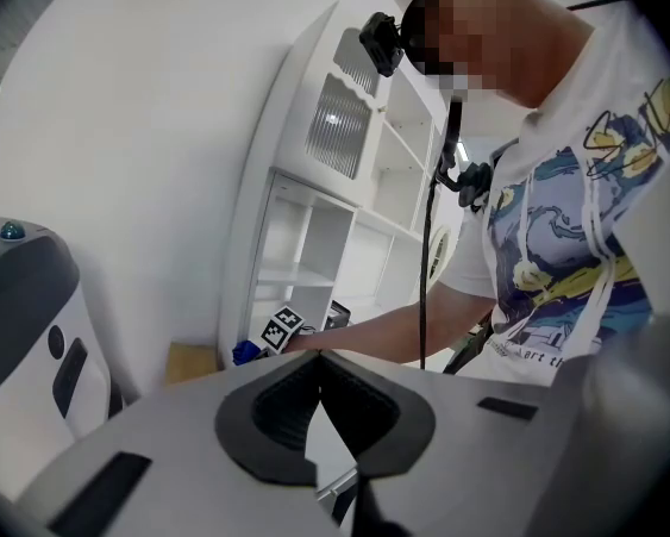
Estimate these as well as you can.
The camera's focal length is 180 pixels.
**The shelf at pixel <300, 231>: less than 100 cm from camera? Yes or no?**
yes

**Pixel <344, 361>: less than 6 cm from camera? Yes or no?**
no

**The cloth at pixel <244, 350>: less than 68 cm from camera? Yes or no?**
yes

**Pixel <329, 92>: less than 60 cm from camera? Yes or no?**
yes

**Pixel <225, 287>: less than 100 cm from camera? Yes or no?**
yes

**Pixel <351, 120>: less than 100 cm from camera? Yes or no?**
yes

